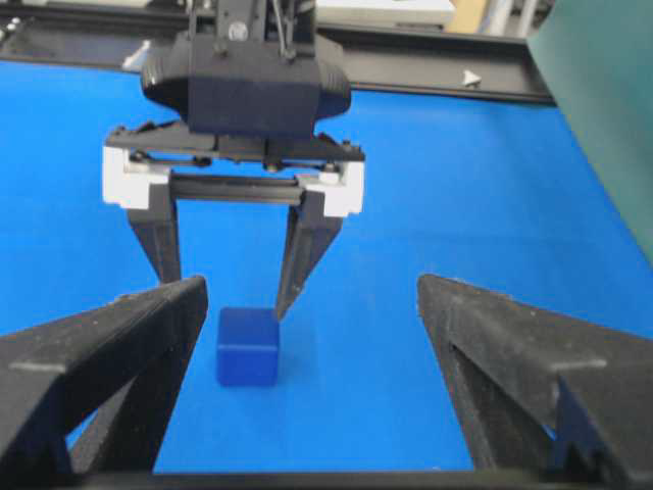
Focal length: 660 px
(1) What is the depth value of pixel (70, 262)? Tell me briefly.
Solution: I'd say 50.1 centimetres.
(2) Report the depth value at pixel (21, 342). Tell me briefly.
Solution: The depth is 10.1 centimetres.
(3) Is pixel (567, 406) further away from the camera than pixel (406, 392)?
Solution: No
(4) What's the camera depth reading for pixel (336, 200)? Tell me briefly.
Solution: About 32.8 centimetres.
